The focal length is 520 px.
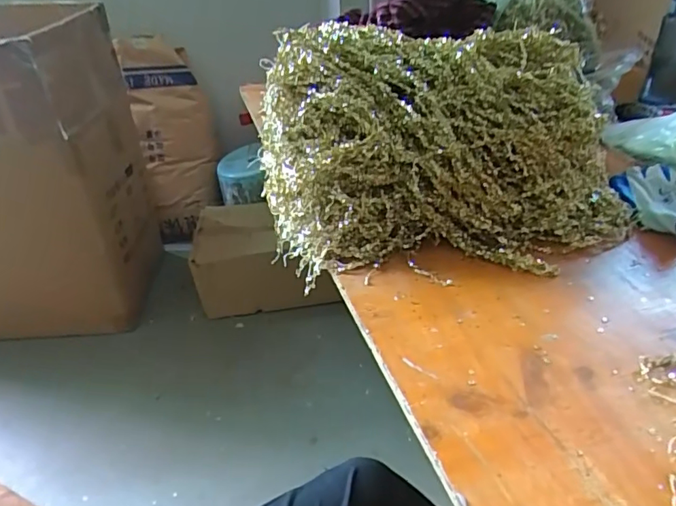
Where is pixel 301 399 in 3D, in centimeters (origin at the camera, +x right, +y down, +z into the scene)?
(-8.4, 33.8, 119.7)

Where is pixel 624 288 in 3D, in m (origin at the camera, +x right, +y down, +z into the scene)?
(0.294, 0.036, 0.537)

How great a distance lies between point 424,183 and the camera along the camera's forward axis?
23.03 inches

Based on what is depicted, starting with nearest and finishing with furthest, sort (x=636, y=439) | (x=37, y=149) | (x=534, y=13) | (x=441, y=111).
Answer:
(x=636, y=439) → (x=441, y=111) → (x=534, y=13) → (x=37, y=149)

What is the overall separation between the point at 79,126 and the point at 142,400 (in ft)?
2.07

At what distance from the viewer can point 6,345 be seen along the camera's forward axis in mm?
1303

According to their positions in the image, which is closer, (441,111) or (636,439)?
(636,439)

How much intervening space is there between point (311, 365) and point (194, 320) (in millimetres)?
380

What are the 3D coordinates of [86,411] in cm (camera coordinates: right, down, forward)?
(-56.7, 35.5, 116.2)

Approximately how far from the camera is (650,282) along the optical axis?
545 millimetres

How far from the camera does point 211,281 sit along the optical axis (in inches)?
55.21

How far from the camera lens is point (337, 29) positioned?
610 millimetres

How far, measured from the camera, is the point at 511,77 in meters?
0.58

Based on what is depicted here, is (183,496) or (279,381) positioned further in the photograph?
(279,381)

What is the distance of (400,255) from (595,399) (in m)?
0.26

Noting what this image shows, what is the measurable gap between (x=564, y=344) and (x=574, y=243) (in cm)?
17.1

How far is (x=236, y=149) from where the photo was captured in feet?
5.77

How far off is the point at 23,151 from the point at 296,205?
29.23 inches

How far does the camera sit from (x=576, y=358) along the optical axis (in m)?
0.46

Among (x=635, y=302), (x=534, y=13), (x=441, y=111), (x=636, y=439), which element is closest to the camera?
(x=636, y=439)

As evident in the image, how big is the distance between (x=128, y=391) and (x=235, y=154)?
0.85 meters

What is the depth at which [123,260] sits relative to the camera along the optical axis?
1.31 meters
